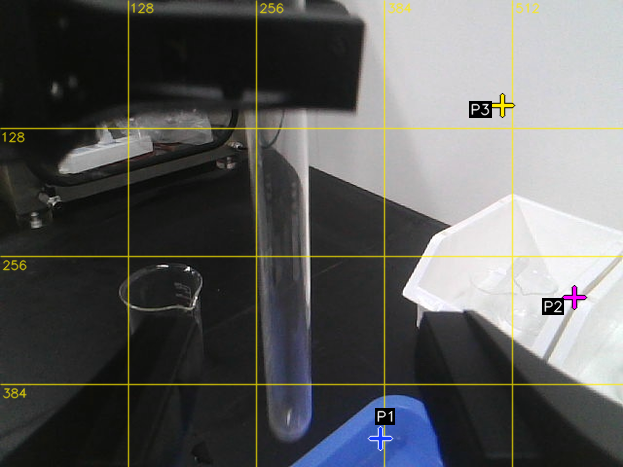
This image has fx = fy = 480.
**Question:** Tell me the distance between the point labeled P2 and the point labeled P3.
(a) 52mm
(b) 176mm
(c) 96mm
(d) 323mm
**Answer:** d

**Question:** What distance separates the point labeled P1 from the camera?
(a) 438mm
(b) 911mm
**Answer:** a

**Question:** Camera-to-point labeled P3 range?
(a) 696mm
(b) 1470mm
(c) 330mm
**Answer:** a

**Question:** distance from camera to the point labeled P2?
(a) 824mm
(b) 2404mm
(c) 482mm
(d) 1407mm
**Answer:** c

